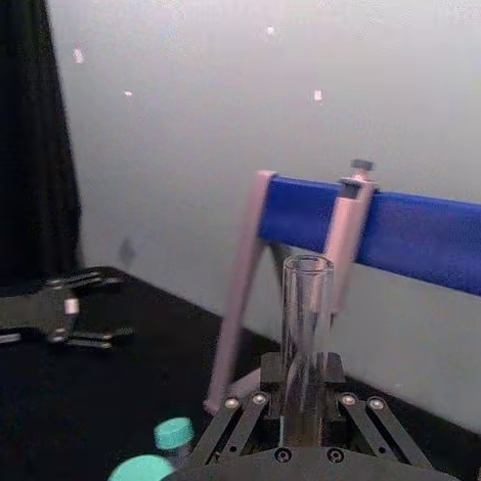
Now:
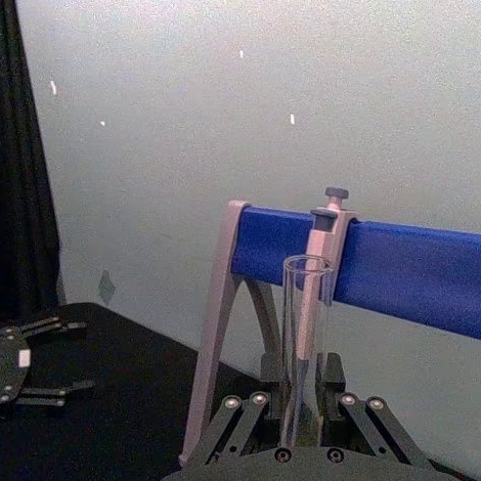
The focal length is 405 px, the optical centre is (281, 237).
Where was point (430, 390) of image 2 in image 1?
[436, 350]
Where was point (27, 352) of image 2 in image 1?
[74, 301]
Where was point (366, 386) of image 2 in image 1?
[377, 346]
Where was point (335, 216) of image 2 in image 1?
[360, 186]
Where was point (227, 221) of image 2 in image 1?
[254, 190]
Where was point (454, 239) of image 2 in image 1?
[468, 210]
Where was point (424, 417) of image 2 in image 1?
[429, 373]
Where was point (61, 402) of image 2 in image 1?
[107, 345]
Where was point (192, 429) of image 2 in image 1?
[219, 377]
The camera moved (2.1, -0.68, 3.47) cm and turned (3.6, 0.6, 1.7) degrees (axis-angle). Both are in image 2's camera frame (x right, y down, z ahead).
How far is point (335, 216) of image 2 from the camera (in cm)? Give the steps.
In image 1: (360, 186)
Lens distortion: small
Corrected for the turn = (360, 186) rotated by (-3.6, -0.6, -1.7) degrees = (354, 210)
Shift in x = 354 − 335 = 19 px
Pixels from centre = 354 − 281 = 73 px
Depth = (focal length × move right − pixels from centre × move ahead) / shift = (405 × 2.1 − 73 × 3.47) / 19 = (850.5 − 253.31) / 19 = 597.19 / 19 = 31.4 cm
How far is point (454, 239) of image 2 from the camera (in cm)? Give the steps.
In image 1: (468, 210)
Lens distortion: small
Corrected for the turn = (468, 210) rotated by (-3.6, -0.6, -1.7) degrees = (462, 230)
Shift in y = 230 − 239 = -9 px, too small to triangulate
Depth ≈ 27.5 cm
